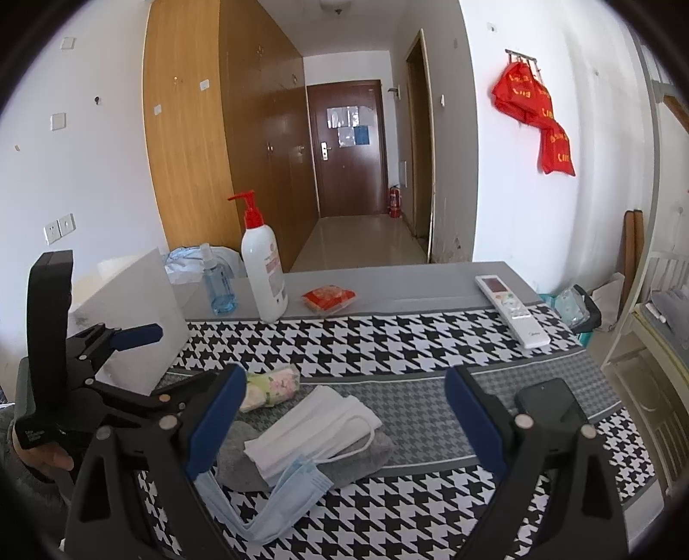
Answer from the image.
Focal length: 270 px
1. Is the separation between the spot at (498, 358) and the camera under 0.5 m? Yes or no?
Yes
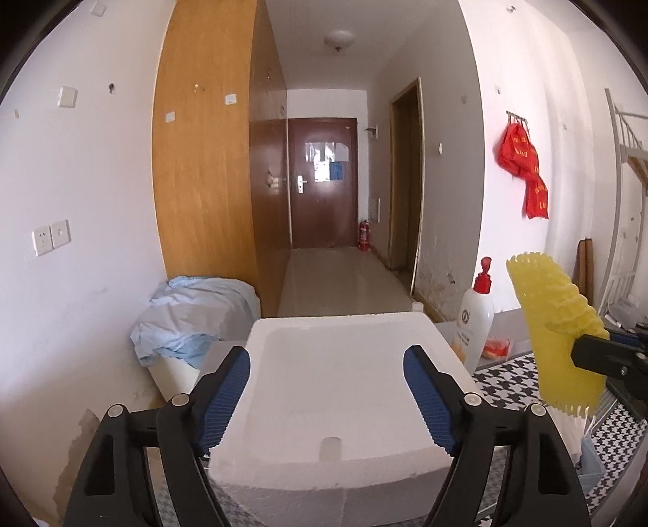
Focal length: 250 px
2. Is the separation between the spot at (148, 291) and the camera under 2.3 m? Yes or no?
Yes
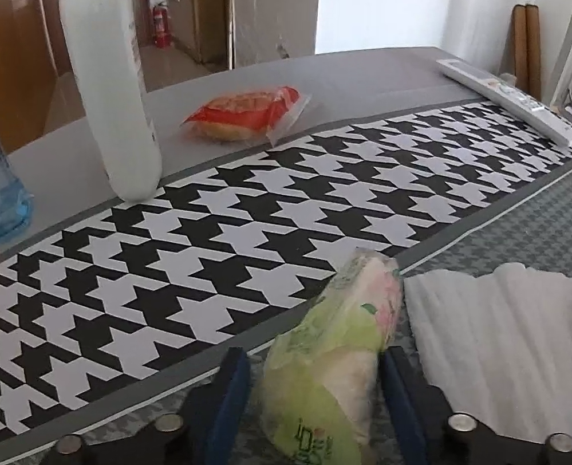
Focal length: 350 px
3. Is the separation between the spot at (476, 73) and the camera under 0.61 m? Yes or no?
Yes
